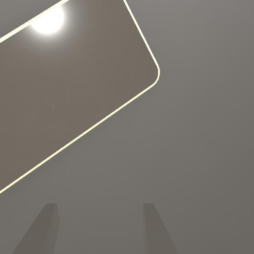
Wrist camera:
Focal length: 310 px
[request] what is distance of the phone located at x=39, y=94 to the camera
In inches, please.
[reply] Estimated at 7.4 in.
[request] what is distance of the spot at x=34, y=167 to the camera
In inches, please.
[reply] Estimated at 7.7 in.
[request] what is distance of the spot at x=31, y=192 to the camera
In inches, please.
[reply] Estimated at 8.2 in.
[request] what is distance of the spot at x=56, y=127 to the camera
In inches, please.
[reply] Estimated at 7.7 in.
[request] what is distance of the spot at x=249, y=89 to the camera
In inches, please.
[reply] Estimated at 10.1 in.
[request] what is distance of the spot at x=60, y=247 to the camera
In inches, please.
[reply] Estimated at 9.0 in.
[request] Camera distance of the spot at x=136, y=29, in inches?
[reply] That's 7.9 in.
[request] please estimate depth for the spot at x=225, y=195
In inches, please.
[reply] 10.8 in from the camera.
